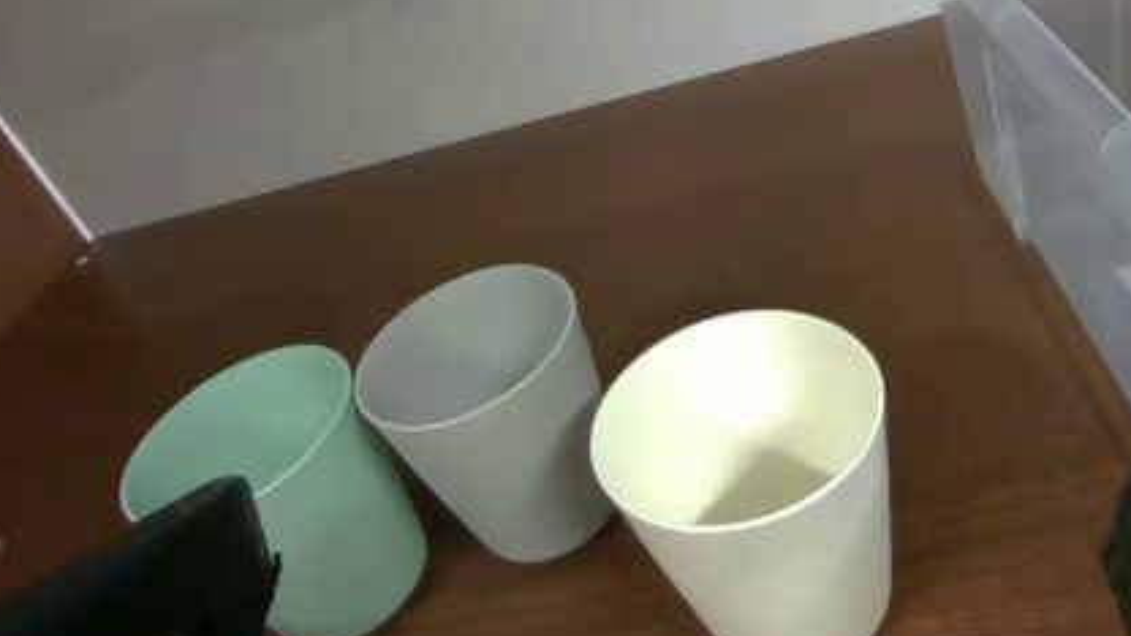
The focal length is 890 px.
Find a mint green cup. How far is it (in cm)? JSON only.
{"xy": [265, 425], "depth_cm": 32.5}
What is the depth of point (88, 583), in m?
0.07
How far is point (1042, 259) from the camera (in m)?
0.37
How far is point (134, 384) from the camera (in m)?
0.49
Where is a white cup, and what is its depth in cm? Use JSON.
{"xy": [474, 368], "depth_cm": 33.2}
